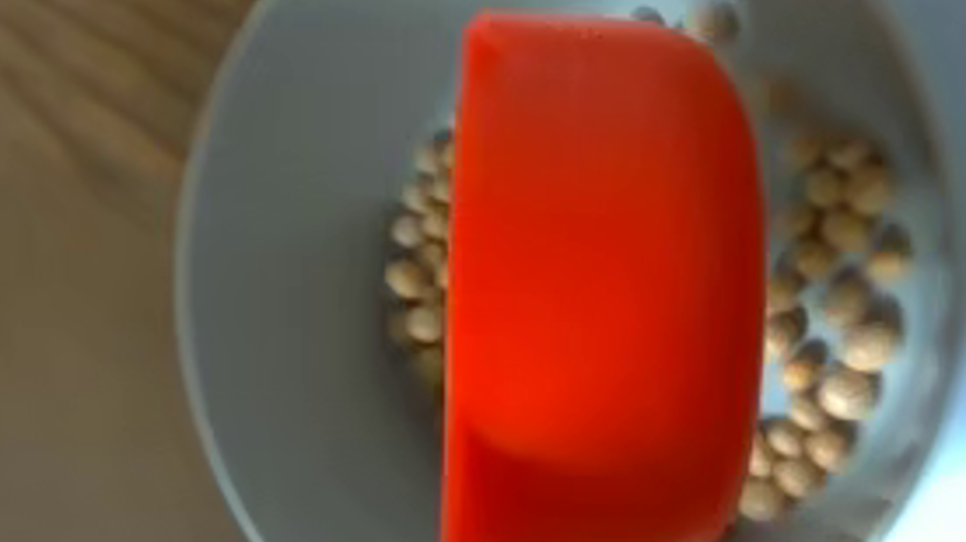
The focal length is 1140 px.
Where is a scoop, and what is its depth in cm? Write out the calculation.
Pixel: (610, 288)
Opposite edges: (449, 376), (757, 385)
Apparent size = sqrt((757 - 449)^2 + (385 - 376)^2) = 308 px
Real size: about 2.6 cm
Distance from the camera = focal length * real size / apparent size = 1140 * 2.6 / 308 = 9.6 cm
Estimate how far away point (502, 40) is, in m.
0.102
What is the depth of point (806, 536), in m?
0.154
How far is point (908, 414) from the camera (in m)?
0.144
